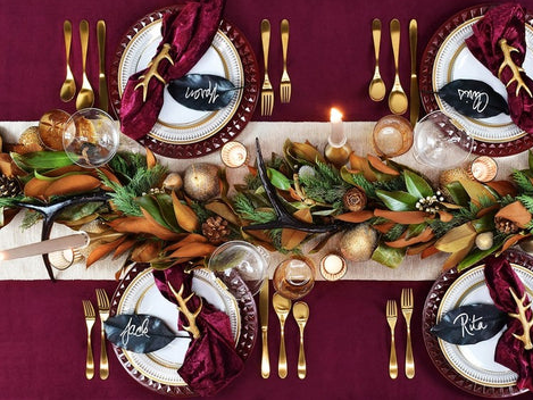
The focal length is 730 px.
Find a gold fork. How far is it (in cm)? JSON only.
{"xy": [266, 83], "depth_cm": 158.5}
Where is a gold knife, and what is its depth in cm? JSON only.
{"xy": [414, 75], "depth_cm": 158.4}
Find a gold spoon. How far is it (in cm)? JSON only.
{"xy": [397, 88], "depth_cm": 158.6}
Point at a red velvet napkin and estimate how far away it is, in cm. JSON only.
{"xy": [494, 58], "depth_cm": 153.0}
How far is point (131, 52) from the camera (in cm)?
157.1
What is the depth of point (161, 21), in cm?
156.7
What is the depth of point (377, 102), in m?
1.598
